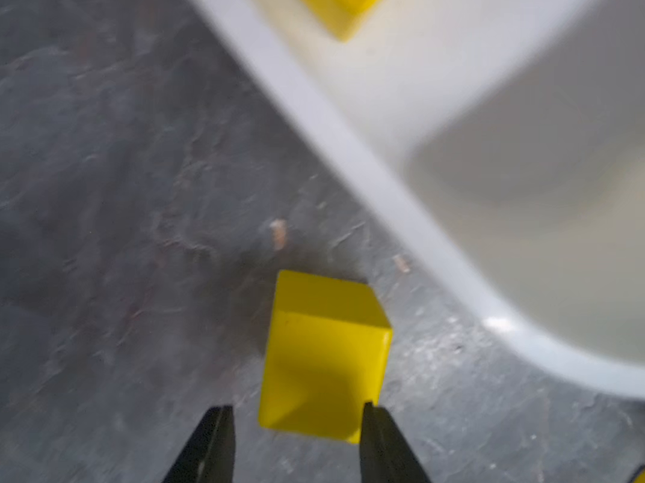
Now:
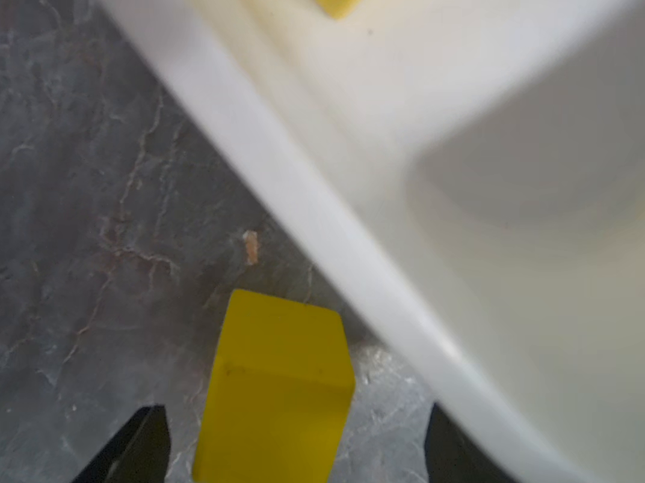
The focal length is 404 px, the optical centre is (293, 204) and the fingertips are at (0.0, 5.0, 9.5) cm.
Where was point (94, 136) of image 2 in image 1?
[149, 145]
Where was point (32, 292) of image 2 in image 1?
[94, 281]
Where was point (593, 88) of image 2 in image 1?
[559, 84]
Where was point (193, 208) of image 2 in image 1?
[230, 202]
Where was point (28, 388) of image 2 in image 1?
[87, 369]
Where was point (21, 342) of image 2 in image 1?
[83, 327]
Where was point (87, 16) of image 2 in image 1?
[146, 50]
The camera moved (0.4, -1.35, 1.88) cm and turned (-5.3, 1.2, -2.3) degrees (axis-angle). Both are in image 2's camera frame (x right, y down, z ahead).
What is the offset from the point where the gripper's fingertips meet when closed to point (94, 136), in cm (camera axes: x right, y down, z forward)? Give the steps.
In image 1: (149, 145)
Lens distortion: small
With the camera's turn undone = (149, 145) rotated by (5.3, -1.2, 2.3) degrees = (140, 99)
Shift in x = 140 − 94 = 46 px
Pixels from centre = 140 − 293 = -153 px
Depth = (focal length × move right − pixels from centre × move ahead) ÷ shift = (404 × 0.4 − (-153) × 1.88) ÷ 46 = (161.6 − (-287.64)) ÷ 46 = 449.24 ÷ 46 = 9.8 cm
Right of the camera = (x − centre x) × depth ÷ focal length = (94 − 293) × 9.8 ÷ 404 = -4.8 cm
Down from the camera = (y − centre y) × depth ÷ focal length = (136 − 204) × 9.8 ÷ 404 = -1.6 cm
From the fingertips = (right, down, depth) − fingertips = (-4.8, -1.6, 9.8) − (0.0, 5.0, 9.5) = (-4.8, -6.6, 0.3) cm
Would closing now pinch that exact spot? no
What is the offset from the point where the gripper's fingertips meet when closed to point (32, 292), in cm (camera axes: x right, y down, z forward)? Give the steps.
In image 1: (94, 281)
Lens distortion: small
With the camera's turn undone = (94, 281) rotated by (5.3, -1.2, 2.3) degrees = (84, 235)
Shift in y = 235 − 292 = -57 px
Pixels from centre = 235 − 204 = 31 px
Depth = (focal length × move down − pixels from centre × move ahead) ÷ shift = (404 × (-1.35) − 31 × 1.88) ÷ (-57) = (-545.4 − 58.28) ÷ (-57) = -603.68 ÷ (-57) = 10.6 cm
Right of the camera = (x − centre x) × depth ÷ focal length = (32 − 293) × 10.6 ÷ 404 = -6.8 cm
Down from the camera = (y − centre y) × depth ÷ focal length = (292 − 204) × 10.6 ÷ 404 = 2.3 cm
From the fingertips = (right, down, depth) − fingertips = (-6.8, 2.3, 10.6) − (0.0, 5.0, 9.5) = (-6.8, -2.7, 1.1) cm
Would closing now pinch that exact spot? no
